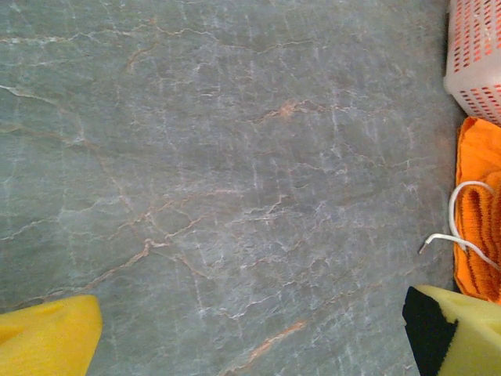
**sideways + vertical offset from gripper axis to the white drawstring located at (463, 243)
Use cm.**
27.4cm right, 16.2cm down

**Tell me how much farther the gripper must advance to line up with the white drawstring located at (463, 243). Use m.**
around 0.258m

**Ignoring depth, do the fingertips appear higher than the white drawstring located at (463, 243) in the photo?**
no

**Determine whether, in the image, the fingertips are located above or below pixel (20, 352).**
above

